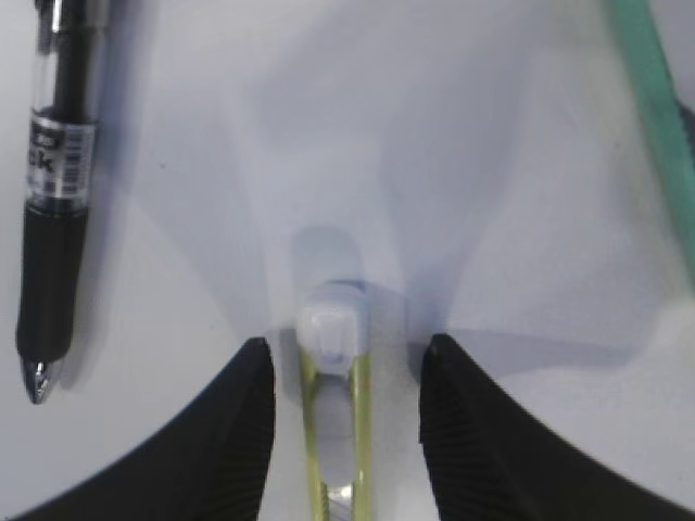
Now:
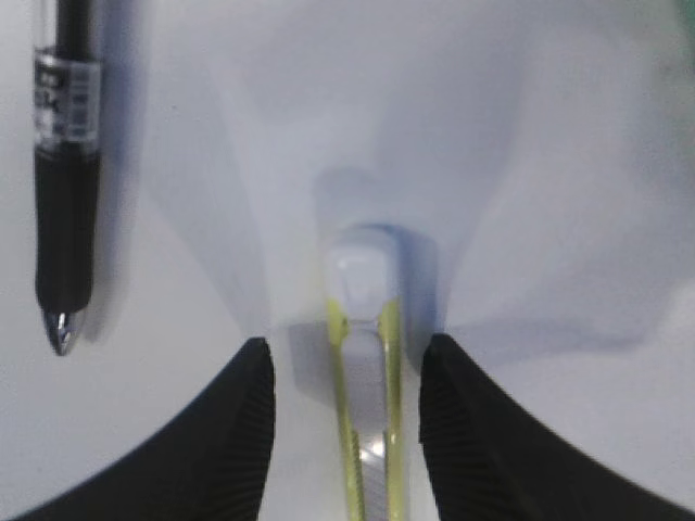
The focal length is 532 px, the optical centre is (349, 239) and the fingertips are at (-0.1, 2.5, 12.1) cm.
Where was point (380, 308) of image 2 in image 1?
[350, 362]
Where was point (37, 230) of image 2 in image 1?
[22, 281]
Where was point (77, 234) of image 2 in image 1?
[61, 285]
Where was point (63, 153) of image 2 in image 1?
[53, 209]
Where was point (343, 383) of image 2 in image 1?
[313, 435]
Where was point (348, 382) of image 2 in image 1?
[317, 433]
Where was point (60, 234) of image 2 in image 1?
[44, 286]
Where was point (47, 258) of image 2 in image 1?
[30, 309]
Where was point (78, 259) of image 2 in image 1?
[60, 309]
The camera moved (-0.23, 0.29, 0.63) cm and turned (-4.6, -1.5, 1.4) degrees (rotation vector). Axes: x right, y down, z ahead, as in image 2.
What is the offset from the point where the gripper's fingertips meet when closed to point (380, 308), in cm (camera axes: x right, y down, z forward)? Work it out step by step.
In image 1: (350, 362)
Lens distortion: small, but the point shifts too little to triangulate reliably
Estimated depth ≈ 10.7 cm
Right of the camera = (x - centre x) * depth / focal length = (380 - 349) * 10.7 / 532 = 0.6 cm
Down from the camera = (y - centre y) * depth / focal length = (308 - 239) * 10.7 / 532 = 1.4 cm
From the fingertips = (right, down, depth) - fingertips = (0.6, 1.4, 10.7) - (-0.1, 2.5, 12.1) = (0.7, -1.1, -1.4) cm
If I closed now, would that point be between the fingertips? maybe
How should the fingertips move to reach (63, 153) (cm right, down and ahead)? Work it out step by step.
In image 1: (53, 209)
Lens distortion: small
Without the rotation = (53, 209) rotated by (4.6, 1.5, -1.4) degrees = (68, 174)
Parallax in y = 174 - 153 = 21 px
Pixels from centre = 174 - 239 = -65 px
Depth = (focal length * move down - pixels from centre * move ahead) / parallax = (532 * 0.29 - (-65) * 0.63) / 21 = (154.28 - (-40.95)) / 21 = 195.23 / 21 = 9.3 cm
Right of the camera = (x - centre x) * depth / focal length = (63 - 349) * 9.3 / 532 = -5.0 cm
Down from the camera = (y - centre y) * depth / focal length = (153 - 239) * 9.3 / 532 = -1.5 cm
From the fingertips = (right, down, depth) - fingertips = (-5.0, -1.5, 9.3) - (-0.1, 2.5, 12.1) = (-4.9, -4.0, -2.8) cm
If I closed now, would that point be between the fingertips? no
